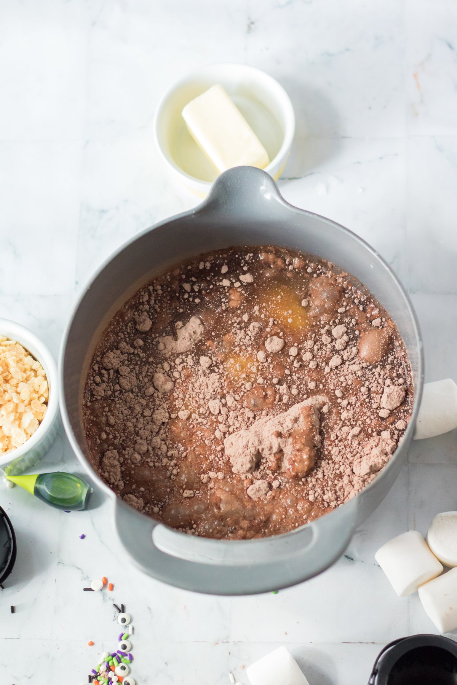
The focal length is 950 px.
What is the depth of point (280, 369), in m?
0.619
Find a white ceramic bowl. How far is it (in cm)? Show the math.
Pixel: (248, 101)
Edges: (157, 144), (288, 97)
Size in the image = sqrt((288 - 157)^2 + (144 - 97)^2) = 139 px
True size ≈ 10.4 cm
Distance = focal length * true size / size in the image = 950 * 10.4 / 139 = 71.1 cm
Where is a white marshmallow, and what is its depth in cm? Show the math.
Pixel: (408, 562)
Edges: (392, 539), (421, 584)
Size in the image = sqrt((421 - 392)^2 + (584 - 539)^2) = 54 px
True size ≈ 3.6 cm
Distance = focal length * true size / size in the image = 950 * 3.6 / 54 = 63.3 cm
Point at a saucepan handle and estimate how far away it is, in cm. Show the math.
Pixel: (234, 555)
Edges: (127, 553), (345, 547)
Size in the image = sqrt((345 - 127)^2 + (553 - 547)^2) = 218 px
True size ≈ 12.3 cm
Distance = focal length * true size / size in the image = 950 * 12.3 / 218 = 53.6 cm
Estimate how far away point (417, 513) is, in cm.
66.0
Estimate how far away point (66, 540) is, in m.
0.664
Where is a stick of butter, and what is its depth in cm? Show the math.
Pixel: (223, 131)
Edges: (194, 99), (261, 168)
Size in the image = sqrt((261 - 194)^2 + (168 - 99)^2) = 96 px
True size ≈ 6.9 cm
Distance = focal length * true size / size in the image = 950 * 6.9 / 96 = 68.3 cm
